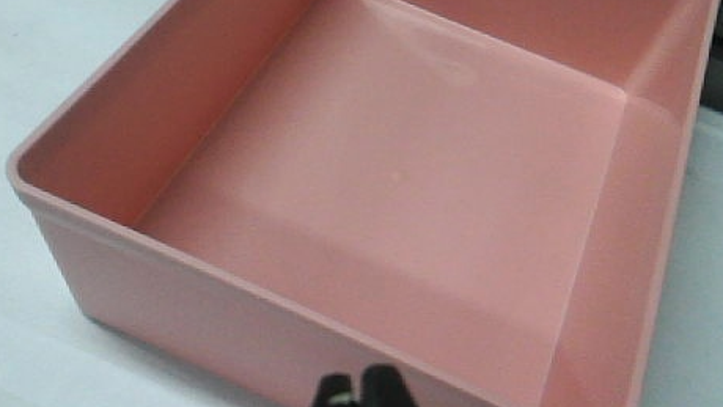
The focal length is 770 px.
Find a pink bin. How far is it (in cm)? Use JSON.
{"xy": [393, 139], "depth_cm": 45.5}
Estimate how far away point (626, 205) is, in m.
0.390
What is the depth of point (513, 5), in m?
0.502
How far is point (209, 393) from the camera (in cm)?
34.7
